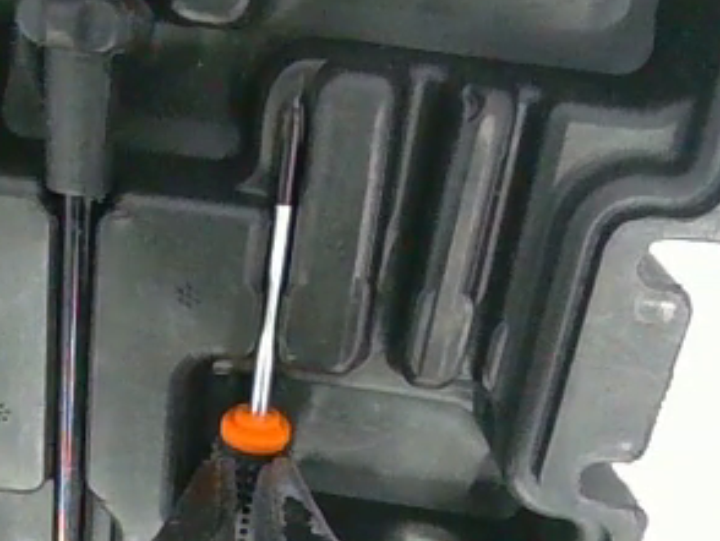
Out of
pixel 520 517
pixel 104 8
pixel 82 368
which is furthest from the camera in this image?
pixel 520 517

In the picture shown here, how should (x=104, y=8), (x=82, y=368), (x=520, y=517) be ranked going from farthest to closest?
(x=520, y=517) > (x=82, y=368) > (x=104, y=8)

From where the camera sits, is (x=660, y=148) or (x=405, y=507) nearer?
(x=660, y=148)

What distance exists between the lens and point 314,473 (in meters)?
0.16

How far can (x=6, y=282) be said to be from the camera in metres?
0.13

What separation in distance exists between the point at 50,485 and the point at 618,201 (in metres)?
0.10

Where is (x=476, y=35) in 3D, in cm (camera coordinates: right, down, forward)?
(1.6, -3.2, 13.9)

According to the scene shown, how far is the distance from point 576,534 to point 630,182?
0.175 ft

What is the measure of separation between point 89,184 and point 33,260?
0.048 ft

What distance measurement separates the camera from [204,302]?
135 millimetres

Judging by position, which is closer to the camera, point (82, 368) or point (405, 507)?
point (82, 368)

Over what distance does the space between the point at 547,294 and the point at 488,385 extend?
0.66 inches

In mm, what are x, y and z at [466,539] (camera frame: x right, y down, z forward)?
(18, 45, 159)

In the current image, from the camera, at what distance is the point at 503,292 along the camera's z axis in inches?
5.32

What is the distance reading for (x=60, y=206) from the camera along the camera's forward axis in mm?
131

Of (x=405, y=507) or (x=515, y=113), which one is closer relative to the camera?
(x=515, y=113)

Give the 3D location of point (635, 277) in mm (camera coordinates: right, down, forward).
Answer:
(34, 1, 126)

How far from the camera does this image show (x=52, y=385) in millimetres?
139

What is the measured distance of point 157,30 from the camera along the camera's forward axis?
13.7cm

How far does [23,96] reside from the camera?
130 millimetres

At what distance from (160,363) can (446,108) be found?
54mm

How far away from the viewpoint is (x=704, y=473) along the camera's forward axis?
0.574 ft

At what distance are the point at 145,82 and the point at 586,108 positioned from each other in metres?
0.06
